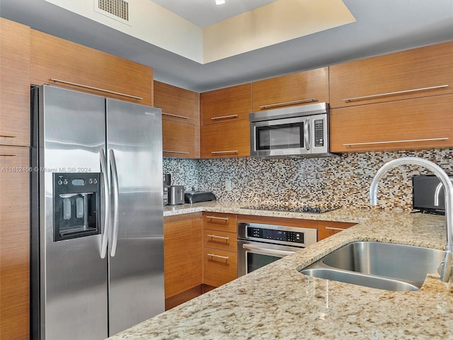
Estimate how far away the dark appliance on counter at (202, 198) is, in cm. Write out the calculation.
Edges: (184, 198), (215, 194)
Real size ≈ 33.7 cm
Size in pixels = √((215 − 184)² + (198 − 194)²) = 31 px
Focal length ≈ 320 px
Depth = focal length × real size / size in pixels = 320 × 33.7 / 31 = 347.9 cm
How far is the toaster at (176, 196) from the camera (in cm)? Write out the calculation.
Edges: (176, 185), (176, 205)
Real size ≈ 20.2 cm
Size in pixels = 205 − 185 = 20 px
Depth = focal length × real size / size in pixels = 320 × 20.2 / 20 = 323.2 cm
